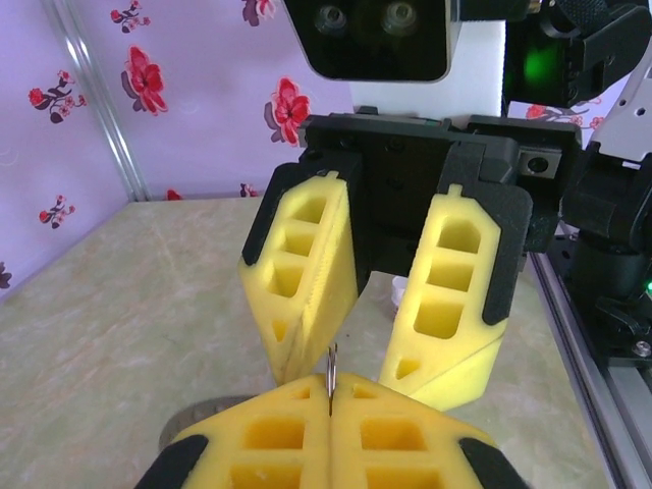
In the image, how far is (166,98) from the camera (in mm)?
740

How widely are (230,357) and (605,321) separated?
0.366m

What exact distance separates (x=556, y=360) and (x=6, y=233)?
73.7cm

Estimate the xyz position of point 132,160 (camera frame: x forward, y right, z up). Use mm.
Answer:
(819, -397, 172)

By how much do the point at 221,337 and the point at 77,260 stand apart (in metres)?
0.355

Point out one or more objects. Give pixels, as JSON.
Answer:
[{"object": "green light", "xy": [540, 63]}]

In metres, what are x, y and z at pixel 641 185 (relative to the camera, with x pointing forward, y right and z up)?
(0.310, 0.247, 0.046)

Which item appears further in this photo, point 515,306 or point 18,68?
point 18,68

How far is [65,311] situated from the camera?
52.3cm

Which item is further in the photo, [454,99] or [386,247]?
[386,247]

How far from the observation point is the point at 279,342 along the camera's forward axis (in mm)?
108

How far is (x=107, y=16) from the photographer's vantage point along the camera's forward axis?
681 mm

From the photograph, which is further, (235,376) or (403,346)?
(235,376)

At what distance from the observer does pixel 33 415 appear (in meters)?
0.384

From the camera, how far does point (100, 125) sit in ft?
2.521

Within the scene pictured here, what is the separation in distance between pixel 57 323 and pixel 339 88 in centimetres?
54.0

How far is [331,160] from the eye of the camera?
0.438 feet

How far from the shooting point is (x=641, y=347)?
339 millimetres
